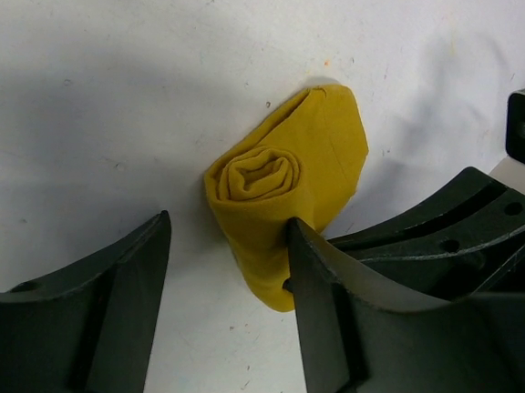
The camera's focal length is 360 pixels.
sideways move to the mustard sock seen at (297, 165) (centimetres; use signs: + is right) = 3.0
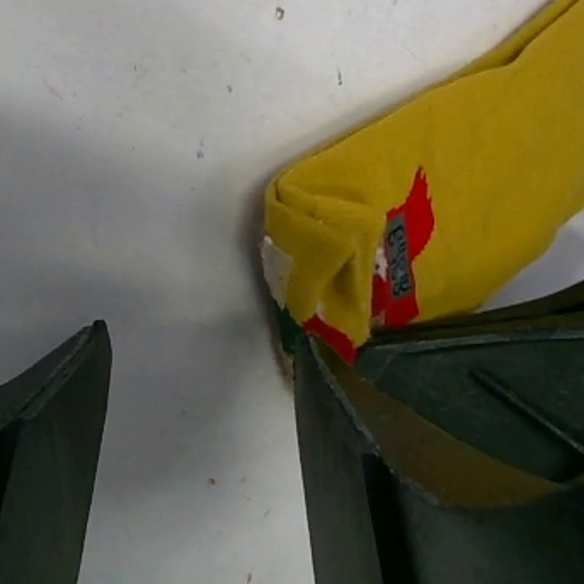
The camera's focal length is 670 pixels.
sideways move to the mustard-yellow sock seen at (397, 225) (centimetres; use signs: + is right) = 5.2
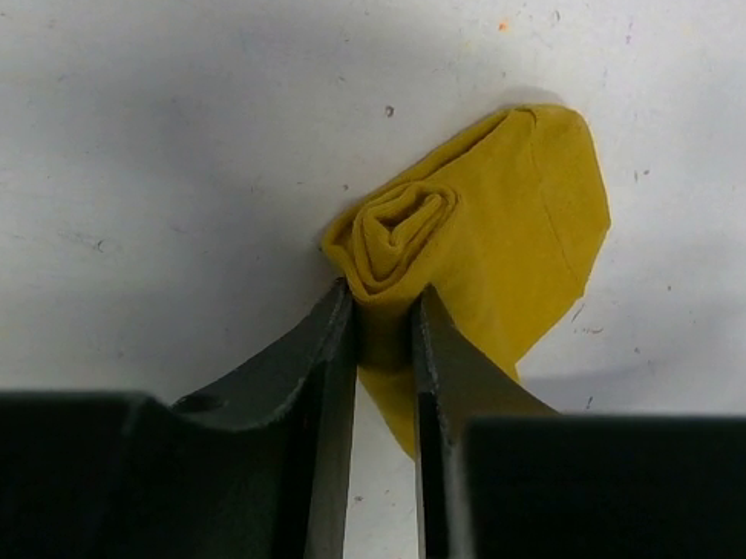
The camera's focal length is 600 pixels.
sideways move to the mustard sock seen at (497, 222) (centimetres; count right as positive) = 3.1
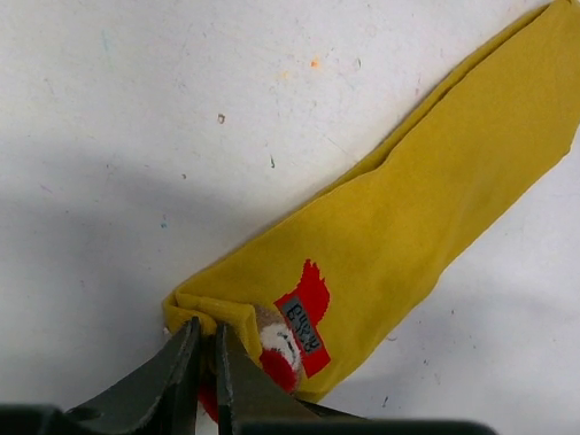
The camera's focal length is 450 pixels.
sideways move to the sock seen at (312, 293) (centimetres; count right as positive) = 3.9
